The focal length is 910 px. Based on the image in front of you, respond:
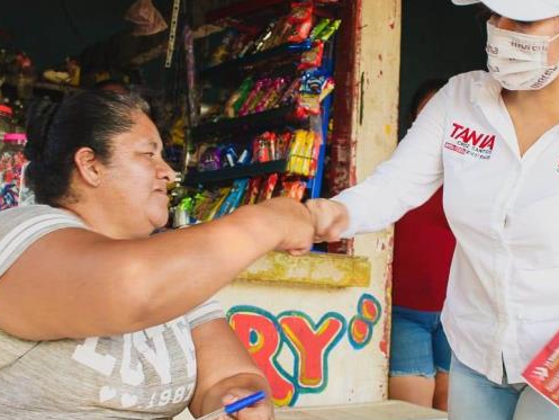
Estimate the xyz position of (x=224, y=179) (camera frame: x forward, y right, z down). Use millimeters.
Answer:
(4277, -259, -143)

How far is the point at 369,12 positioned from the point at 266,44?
496 mm

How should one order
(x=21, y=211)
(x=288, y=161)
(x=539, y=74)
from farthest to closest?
(x=288, y=161)
(x=539, y=74)
(x=21, y=211)

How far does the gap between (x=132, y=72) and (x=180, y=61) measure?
107cm

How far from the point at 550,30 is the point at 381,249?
2133 mm

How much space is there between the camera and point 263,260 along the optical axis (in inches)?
143

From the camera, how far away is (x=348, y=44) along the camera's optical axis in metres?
4.06

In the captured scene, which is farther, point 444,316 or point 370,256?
point 370,256

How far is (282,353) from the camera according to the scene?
3.78 metres

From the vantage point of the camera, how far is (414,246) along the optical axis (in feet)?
13.5

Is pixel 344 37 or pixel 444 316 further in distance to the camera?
pixel 344 37

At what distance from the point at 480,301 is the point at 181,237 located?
3.11 ft

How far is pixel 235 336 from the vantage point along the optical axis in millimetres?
2039

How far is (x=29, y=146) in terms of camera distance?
6.95 ft

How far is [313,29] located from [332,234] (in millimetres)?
2104

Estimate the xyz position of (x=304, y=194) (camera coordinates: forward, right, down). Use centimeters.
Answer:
(400, 11, -7)

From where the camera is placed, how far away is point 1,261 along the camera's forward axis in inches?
63.8

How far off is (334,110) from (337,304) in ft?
2.86

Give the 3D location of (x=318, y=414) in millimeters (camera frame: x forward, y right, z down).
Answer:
(3606, 156, 806)

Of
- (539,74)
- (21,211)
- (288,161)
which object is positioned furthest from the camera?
(288,161)

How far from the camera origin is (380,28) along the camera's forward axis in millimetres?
4182

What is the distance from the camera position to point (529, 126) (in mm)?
2153

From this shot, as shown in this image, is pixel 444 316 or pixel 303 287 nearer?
pixel 444 316
